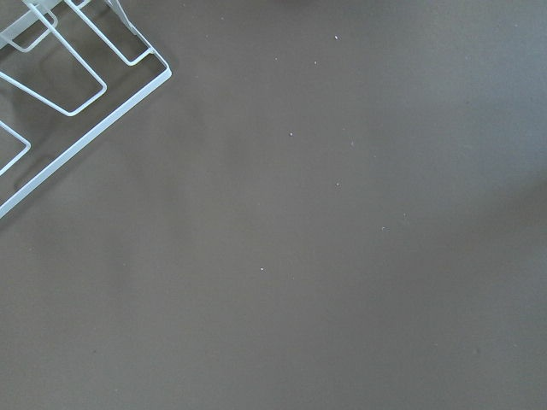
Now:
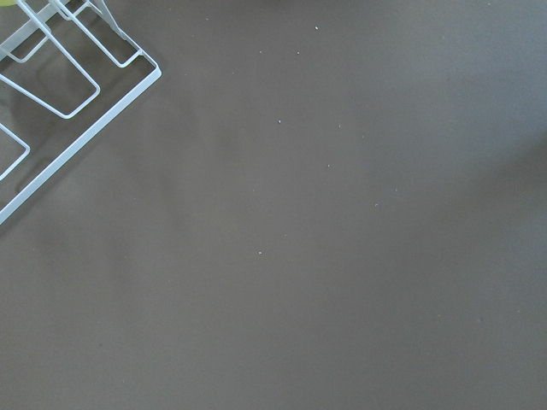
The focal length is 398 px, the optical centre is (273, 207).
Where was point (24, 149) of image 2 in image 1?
[24, 145]
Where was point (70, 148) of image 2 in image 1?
[72, 147]
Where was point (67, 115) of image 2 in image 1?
[70, 113]
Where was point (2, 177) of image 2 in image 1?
[2, 172]
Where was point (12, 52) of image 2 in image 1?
[14, 40]
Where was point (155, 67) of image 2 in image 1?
[166, 68]
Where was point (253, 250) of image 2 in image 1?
[254, 266]
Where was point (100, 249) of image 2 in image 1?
[98, 255]
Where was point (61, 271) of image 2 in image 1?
[57, 274]
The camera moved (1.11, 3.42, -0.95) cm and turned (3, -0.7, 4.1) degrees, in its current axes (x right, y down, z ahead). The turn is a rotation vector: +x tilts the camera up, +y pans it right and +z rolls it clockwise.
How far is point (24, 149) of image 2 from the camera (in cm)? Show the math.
In image 1: (24, 145)
Lens distortion: small
Without the rotation = (24, 145) rotated by (-3, 0.7, -4.1) degrees = (29, 184)
Shift in y = 184 − 149 = 35 px
Pixels from centre = 184 − 207 = -23 px
Depth = (focal length × move down − pixels from centre × move ahead) ÷ shift = (398 × 3.42 − (-23) × (-0.95)) ÷ 35 = (1361.16 − 21.85) ÷ 35 = 1339.31 ÷ 35 = 38.3 cm
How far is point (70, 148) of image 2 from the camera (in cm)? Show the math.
In image 1: (72, 147)
Lens distortion: small
Without the rotation = (72, 147) rotated by (-3, 0.7, -4.1) degrees = (76, 183)
Shift in y = 183 − 148 = 35 px
Pixels from centre = 183 − 207 = -24 px
Depth = (focal length × move down − pixels from centre × move ahead) ÷ shift = (398 × 3.42 − (-24) × (-0.95)) ÷ 35 = (1361.16 − 22.8) ÷ 35 = 1338.36 ÷ 35 = 38.2 cm
